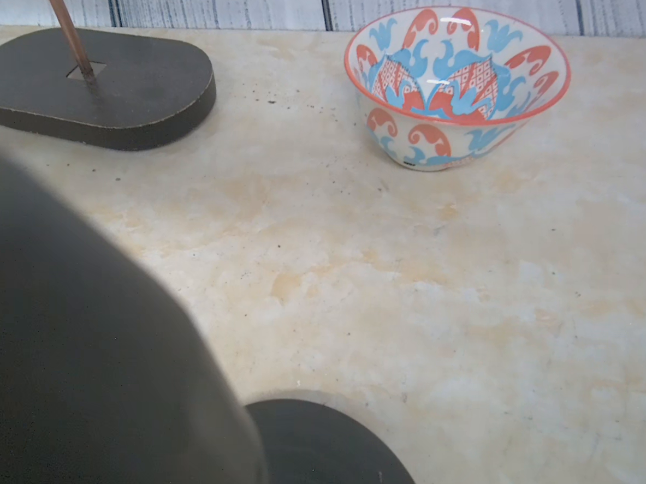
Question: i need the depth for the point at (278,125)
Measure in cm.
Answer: 28.9 centimetres.

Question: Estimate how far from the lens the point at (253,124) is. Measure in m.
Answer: 0.289 metres.

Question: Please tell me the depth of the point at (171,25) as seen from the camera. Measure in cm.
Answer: 41.9 centimetres.

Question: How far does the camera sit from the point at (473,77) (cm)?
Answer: 28.1 centimetres.

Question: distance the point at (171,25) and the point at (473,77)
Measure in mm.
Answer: 325 millimetres.

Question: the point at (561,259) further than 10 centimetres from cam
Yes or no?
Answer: Yes.

